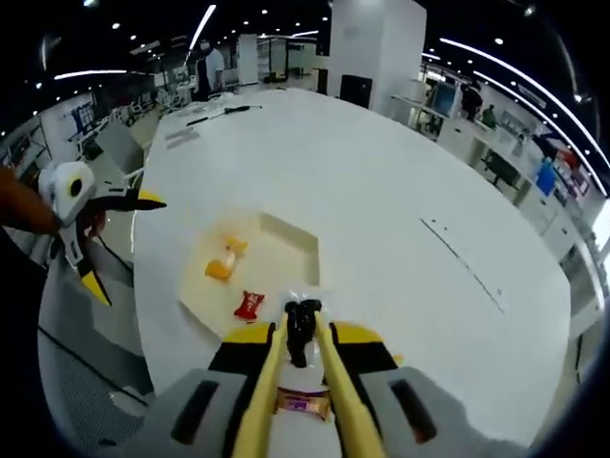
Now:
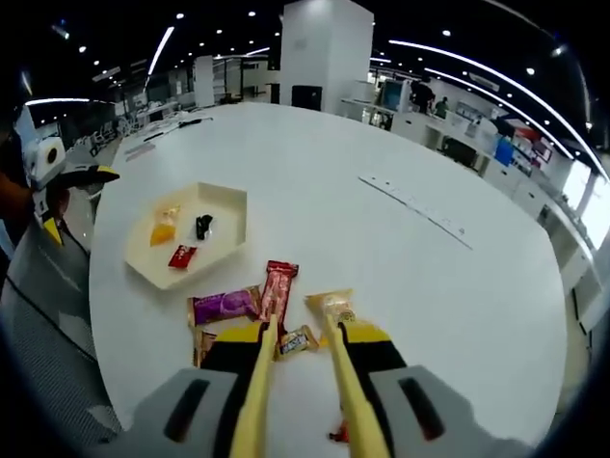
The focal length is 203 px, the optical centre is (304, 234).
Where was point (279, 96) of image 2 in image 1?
[327, 84]
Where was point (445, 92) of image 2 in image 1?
[492, 99]
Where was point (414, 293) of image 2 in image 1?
[447, 356]
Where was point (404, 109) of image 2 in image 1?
[454, 116]
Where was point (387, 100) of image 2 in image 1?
[439, 104]
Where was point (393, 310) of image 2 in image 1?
[427, 371]
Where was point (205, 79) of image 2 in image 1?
[249, 57]
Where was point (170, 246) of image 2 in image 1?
[232, 288]
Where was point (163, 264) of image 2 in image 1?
[226, 311]
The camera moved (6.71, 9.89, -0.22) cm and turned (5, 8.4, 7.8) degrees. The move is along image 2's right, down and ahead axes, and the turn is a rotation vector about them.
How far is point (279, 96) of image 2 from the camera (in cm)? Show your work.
In image 1: (327, 84)
Lens distortion: too large to triangulate
Estimated depth ≈ 284.7 cm
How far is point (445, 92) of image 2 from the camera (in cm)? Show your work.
In image 1: (492, 99)
Lens distortion: too large to triangulate
Estimated depth ≈ 416.5 cm
